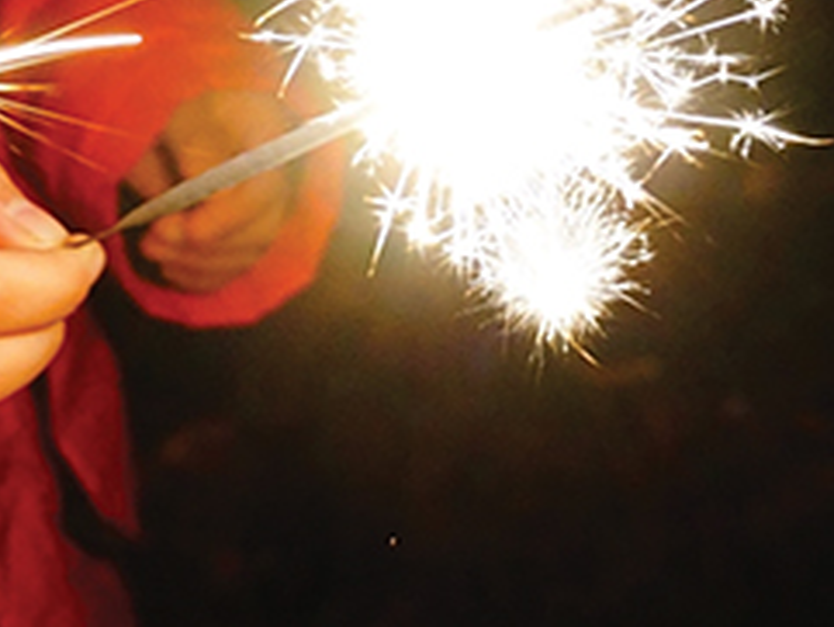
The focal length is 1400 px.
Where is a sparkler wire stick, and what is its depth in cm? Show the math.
Position in the image: (240, 171)
Edge pixels: (84, 240), (361, 112)
Apparent size = sqrt((361 - 84)**2 + (240 - 112)**2) = 305 px
Real size ~ 7.3 cm
Depth = focal length * real size / apparent size = 1400 * 7.3 / 305 = 33.5 cm
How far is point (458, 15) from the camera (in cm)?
40.5
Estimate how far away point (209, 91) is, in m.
0.456
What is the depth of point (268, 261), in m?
0.465
